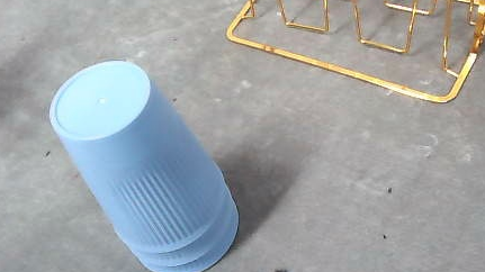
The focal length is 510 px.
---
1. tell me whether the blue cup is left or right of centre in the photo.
left
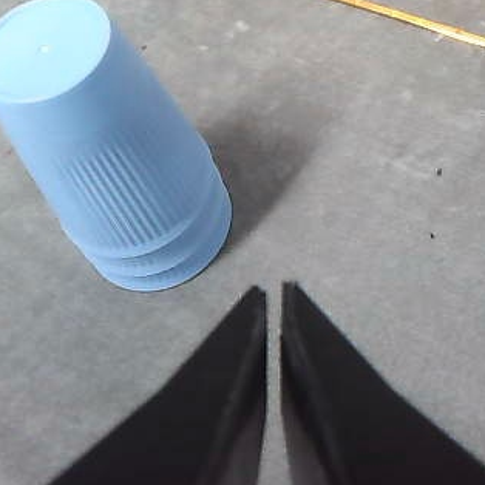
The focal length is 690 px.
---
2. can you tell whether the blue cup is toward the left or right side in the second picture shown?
left
